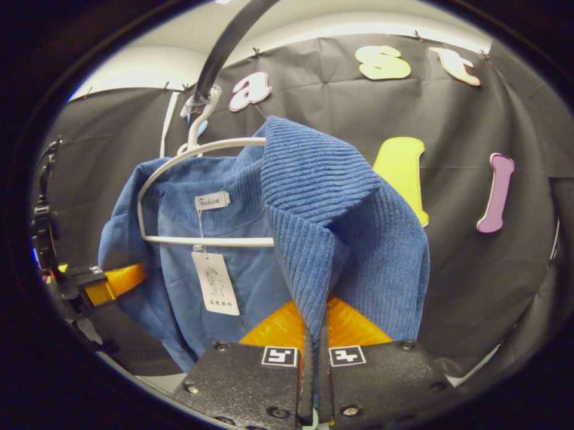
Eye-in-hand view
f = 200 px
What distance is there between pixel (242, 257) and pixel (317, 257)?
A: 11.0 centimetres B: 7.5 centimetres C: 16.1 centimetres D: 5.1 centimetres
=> A
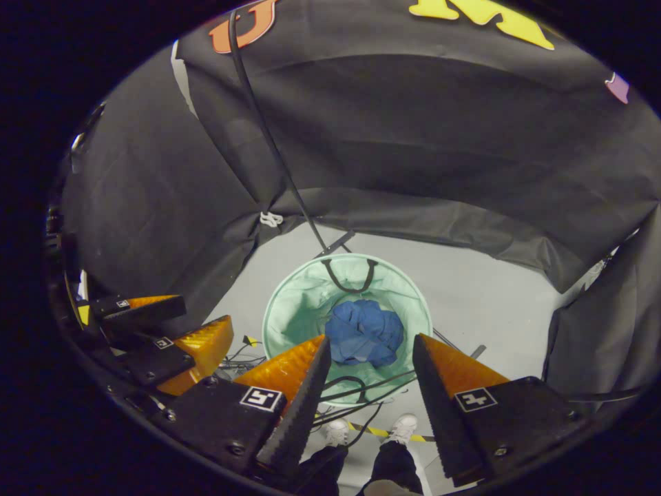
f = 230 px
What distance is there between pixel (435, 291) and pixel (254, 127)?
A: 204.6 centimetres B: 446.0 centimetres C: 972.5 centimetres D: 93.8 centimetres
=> D
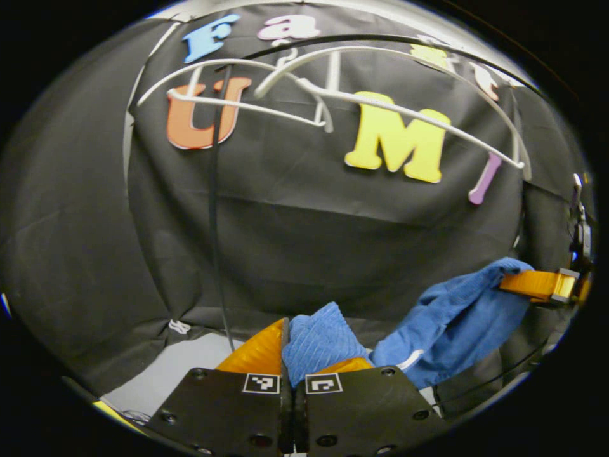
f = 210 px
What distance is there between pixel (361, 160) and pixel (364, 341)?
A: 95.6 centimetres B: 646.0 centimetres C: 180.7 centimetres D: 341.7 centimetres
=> A
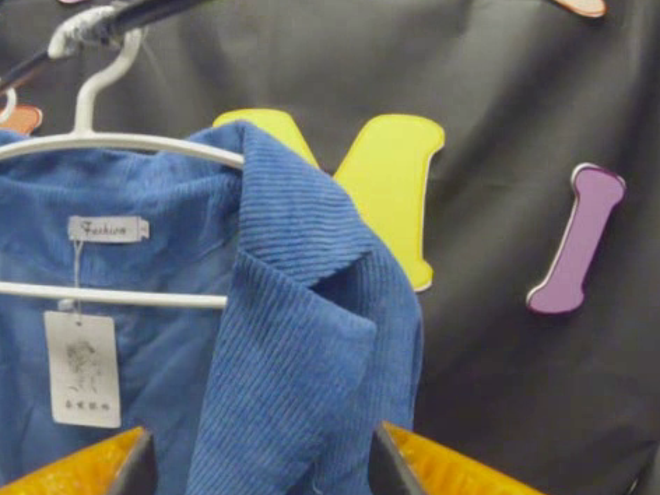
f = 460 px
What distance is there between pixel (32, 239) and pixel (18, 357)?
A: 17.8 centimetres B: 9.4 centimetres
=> B
